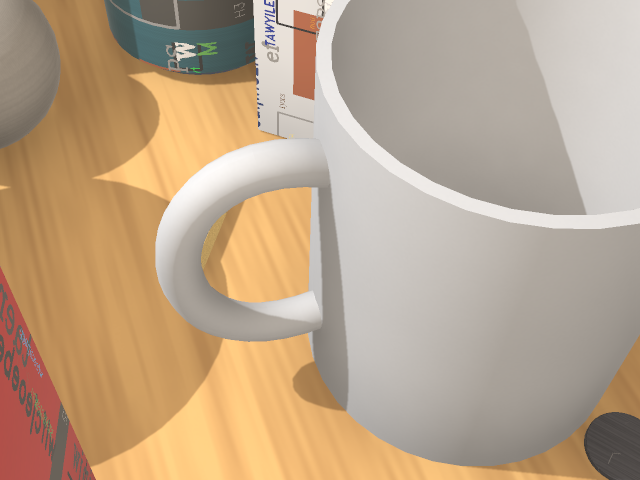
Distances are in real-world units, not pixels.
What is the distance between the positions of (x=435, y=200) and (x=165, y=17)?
0.17 metres

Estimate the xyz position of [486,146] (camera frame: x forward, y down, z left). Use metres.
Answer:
(0.242, -0.027, -0.047)

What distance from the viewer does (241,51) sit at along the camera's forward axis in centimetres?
29.4

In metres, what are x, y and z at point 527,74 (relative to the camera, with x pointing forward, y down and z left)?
(0.219, -0.043, -0.053)

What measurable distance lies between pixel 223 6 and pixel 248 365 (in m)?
0.12

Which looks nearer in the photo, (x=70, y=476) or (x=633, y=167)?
(x=70, y=476)

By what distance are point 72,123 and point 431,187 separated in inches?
7.02

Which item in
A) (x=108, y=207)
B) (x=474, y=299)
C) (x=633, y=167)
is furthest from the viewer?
(x=108, y=207)

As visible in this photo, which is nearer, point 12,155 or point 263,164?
point 263,164

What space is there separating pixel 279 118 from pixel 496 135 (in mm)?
76

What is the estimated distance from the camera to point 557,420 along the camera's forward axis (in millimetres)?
204

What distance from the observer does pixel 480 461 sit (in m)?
0.21

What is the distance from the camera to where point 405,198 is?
0.490ft

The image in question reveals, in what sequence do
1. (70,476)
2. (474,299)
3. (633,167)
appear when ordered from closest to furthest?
(474,299) < (70,476) < (633,167)

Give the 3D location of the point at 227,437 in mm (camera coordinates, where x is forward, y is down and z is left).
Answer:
(219, 51, 24)

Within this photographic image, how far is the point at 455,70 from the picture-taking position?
0.723ft

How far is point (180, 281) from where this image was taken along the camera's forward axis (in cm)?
18.3

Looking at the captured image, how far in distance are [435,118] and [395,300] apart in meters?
0.08

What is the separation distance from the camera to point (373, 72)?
0.677 ft

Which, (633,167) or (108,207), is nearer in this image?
(633,167)

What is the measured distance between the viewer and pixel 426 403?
0.20m

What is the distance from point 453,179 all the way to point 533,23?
5.9 centimetres

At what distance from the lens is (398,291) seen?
170 millimetres
